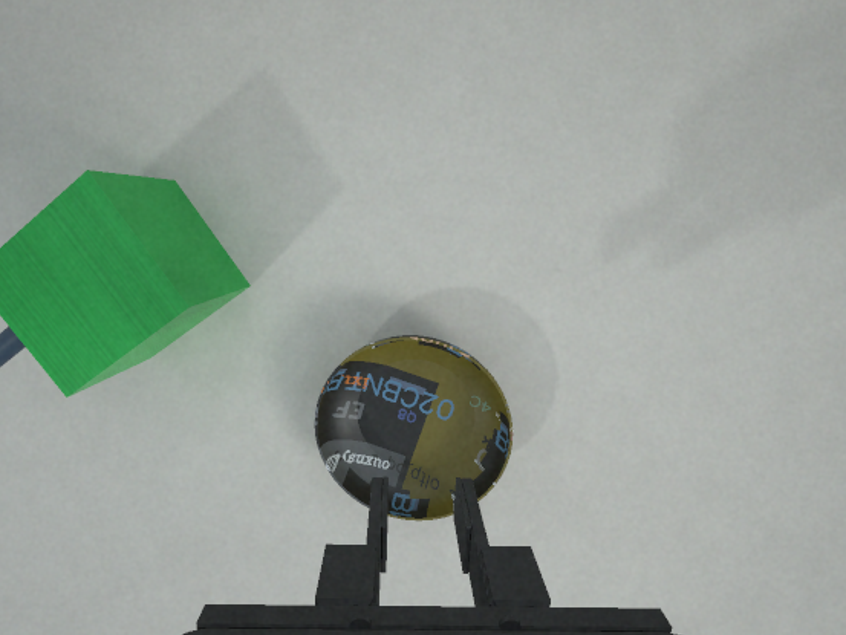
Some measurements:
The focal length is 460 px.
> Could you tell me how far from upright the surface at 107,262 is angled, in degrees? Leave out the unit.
90
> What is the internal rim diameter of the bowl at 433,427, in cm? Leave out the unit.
9.8
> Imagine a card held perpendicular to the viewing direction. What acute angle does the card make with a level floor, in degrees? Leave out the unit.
13
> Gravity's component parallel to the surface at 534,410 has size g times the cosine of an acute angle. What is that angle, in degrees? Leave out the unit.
90
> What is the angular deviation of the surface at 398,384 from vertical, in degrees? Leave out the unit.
90
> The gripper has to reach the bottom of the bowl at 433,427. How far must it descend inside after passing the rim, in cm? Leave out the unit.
2.1
